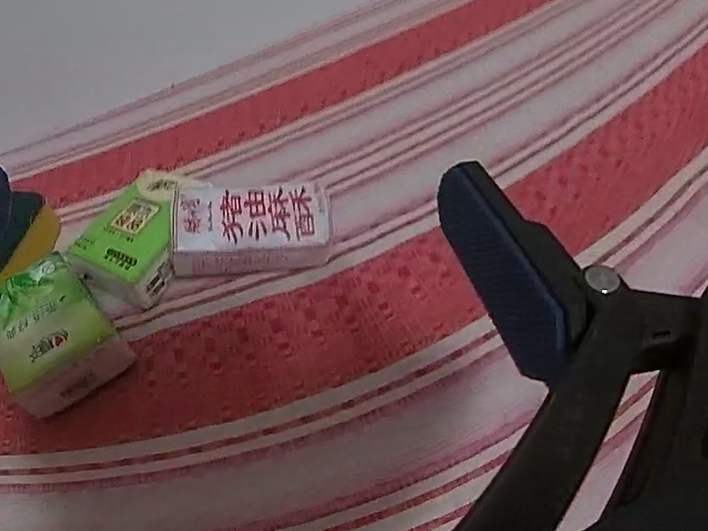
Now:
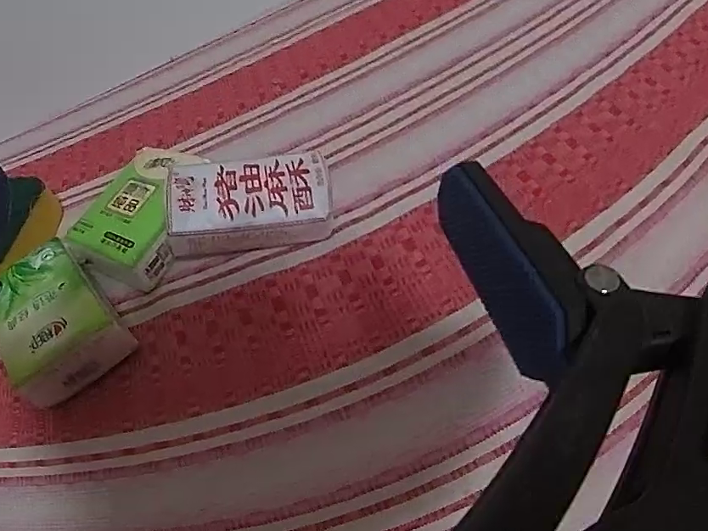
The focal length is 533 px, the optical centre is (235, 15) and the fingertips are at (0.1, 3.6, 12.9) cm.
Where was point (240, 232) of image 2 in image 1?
[242, 255]
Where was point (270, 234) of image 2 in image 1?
[270, 258]
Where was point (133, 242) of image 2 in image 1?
[136, 259]
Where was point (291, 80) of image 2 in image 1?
[292, 112]
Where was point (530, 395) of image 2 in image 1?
[520, 413]
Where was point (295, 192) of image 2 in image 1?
[298, 218]
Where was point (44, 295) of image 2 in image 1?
[44, 307]
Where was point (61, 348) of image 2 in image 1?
[60, 359]
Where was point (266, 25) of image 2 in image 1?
[267, 58]
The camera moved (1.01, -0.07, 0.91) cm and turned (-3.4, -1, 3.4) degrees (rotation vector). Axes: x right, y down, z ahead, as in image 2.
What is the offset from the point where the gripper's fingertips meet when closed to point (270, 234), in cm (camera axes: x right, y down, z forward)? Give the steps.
In image 1: (270, 258)
Lens distortion: too large to triangulate
Depth by eye ≈ 20.1 cm
Right of the camera ≈ 1.4 cm
Down from the camera ≈ 8.8 cm
From the fingertips = (right, down, depth) − fingertips = (1.4, 8.8, 20.1) − (0.1, 3.6, 12.9) = (1.3, 5.2, 7.2) cm
If I closed now, would that point be between the fingertips? no
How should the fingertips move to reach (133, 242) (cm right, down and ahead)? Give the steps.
In image 1: (136, 259)
Lens distortion: noticeable, but triangulation still works here
With the camera's turn undone = (136, 259) rotated by (3.4, 1, -3.4) degrees = (161, 226)
Parallax in x = 161 − 133 = 28 px
Pixels from centre = 161 − 235 = -74 px
Depth = (focal length × move right − pixels from centre × move ahead) ÷ parallax = (533 × 1.01 − (-74) × 0.91) ÷ 28 = (538.33 − (-67.34)) ÷ 28 = 605.67 ÷ 28 = 21.6 cm
Right of the camera ≈ -4.5 cm
Down from the camera ≈ 10.0 cm
From the fingertips = (right, down, depth) − fingertips = (-4.5, 10.0, 21.6) − (0.1, 3.6, 12.9) = (-4.6, 6.4, 8.7) cm
If I closed now, would that point be between the fingertips? no
